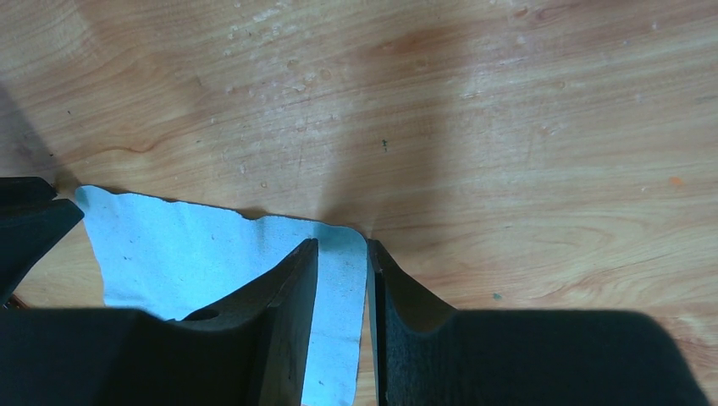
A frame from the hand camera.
[request] Quick one: depth of point x=618, y=97, in metres? Tell me briefly.
[reply] Estimated at 0.108 meters.
[request] What's the range from the camera to point x=571, y=187, in metres? Tell me briefly.
[reply] Approximately 0.124 meters.
[request] So which is further, point x=95, y=302 or point x=582, y=90? Tell me briefly.
[reply] Point x=95, y=302 sits farther back.
[request] Please report the distance between the lens and point x=17, y=139. Answer in metres. Tell me briefly.
[reply] Point x=17, y=139 sits about 0.155 meters away.
[request] how far away is point x=124, y=158 from the camera in this shot
Answer in metres. Tell me briefly.
[reply] About 0.151 meters.
